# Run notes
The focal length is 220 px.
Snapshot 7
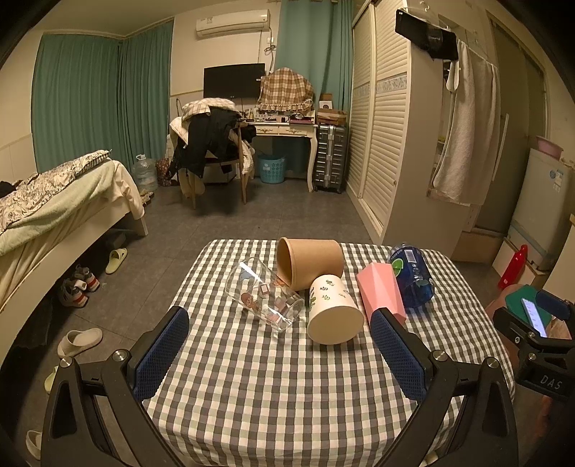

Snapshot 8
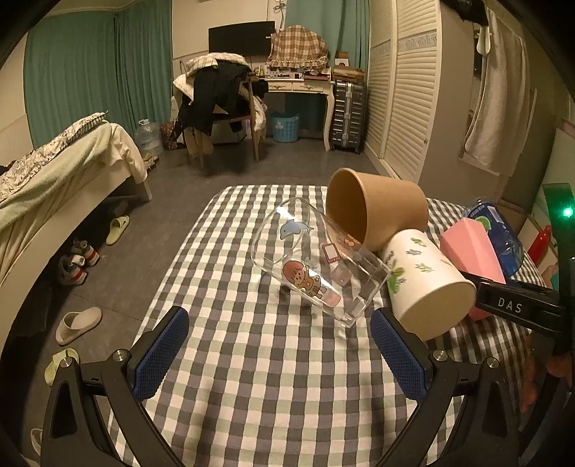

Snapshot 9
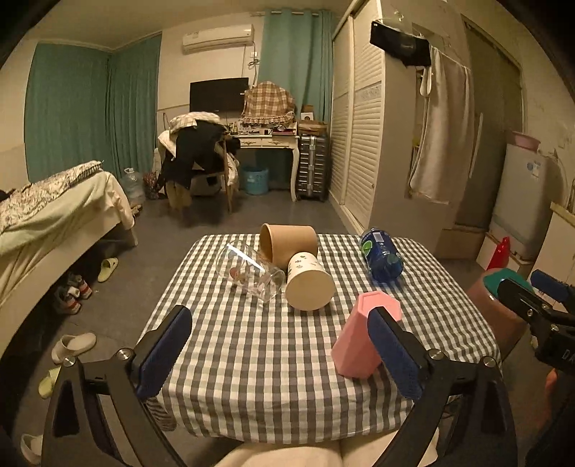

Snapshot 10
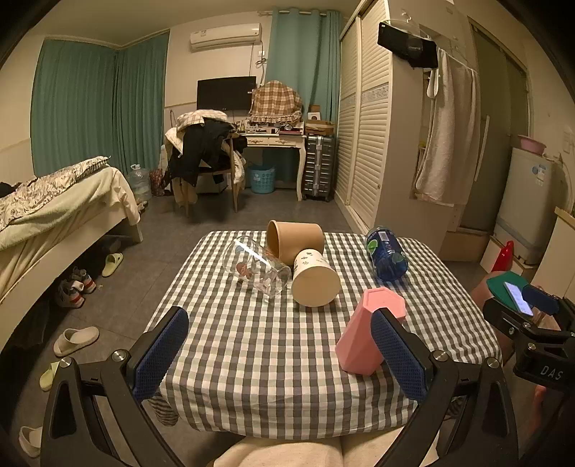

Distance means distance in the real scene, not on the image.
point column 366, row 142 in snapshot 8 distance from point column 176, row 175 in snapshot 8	182.4 cm
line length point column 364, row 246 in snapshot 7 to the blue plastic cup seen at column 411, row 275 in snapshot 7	17.3 cm
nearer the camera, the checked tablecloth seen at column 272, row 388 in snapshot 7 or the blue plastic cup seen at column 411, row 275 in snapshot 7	the checked tablecloth
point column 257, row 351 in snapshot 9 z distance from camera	25.9 cm
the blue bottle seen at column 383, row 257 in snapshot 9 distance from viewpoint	35.8 cm
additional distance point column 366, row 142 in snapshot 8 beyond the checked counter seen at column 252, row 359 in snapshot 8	180.7 cm
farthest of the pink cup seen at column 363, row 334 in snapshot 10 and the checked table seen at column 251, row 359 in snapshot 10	the checked table
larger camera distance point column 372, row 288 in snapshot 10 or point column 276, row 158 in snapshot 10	point column 276, row 158 in snapshot 10
